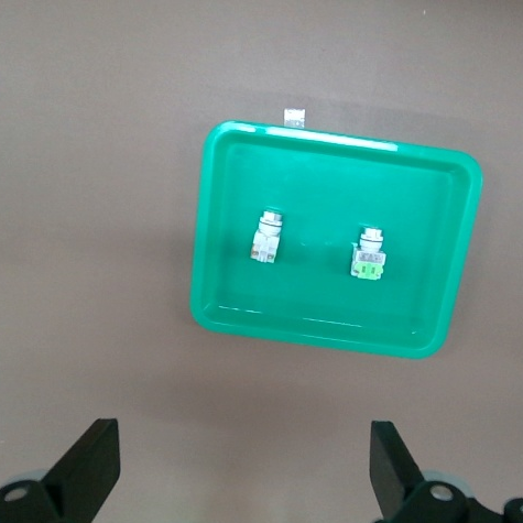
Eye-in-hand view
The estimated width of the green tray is 333 millimeters.
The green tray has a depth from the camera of 535 millimeters.
